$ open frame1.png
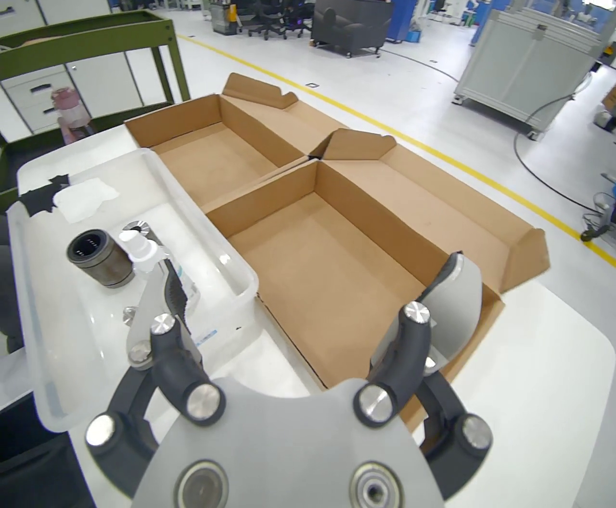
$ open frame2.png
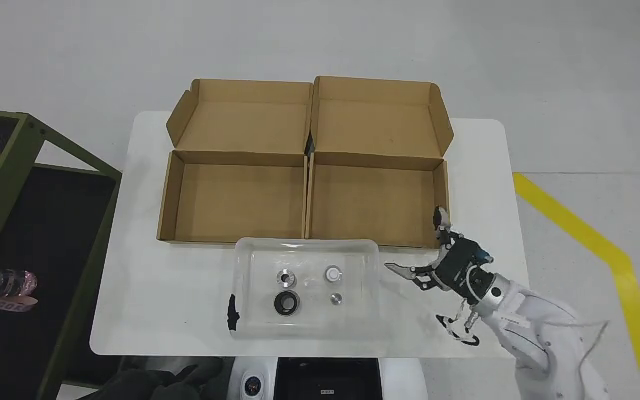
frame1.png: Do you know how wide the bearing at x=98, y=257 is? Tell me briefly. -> It measures about 5.1 centimetres.
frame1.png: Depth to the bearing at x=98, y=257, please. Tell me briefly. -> Roughly 26.6 centimetres.
